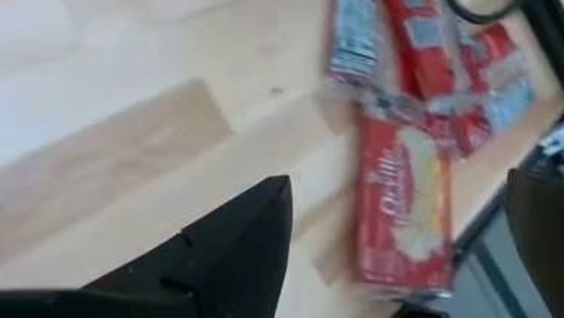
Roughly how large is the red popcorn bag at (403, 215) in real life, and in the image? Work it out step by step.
True size ~ 14.9 cm
Opposite edges: (403, 124), (403, 294)
Size in the image = 294 - 124 = 170 px
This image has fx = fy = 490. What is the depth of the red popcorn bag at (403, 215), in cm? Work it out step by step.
Depth = focal length * true size / size in the image = 490 * 14.9 / 170 = 42.9 cm
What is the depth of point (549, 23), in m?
0.676
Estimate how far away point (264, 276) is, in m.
0.087
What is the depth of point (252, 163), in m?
0.366
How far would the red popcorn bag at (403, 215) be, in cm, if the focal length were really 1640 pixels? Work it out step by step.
Depth = focal length * true size / size in the image = 1640 * 14.9 / 170 = 143.7 cm
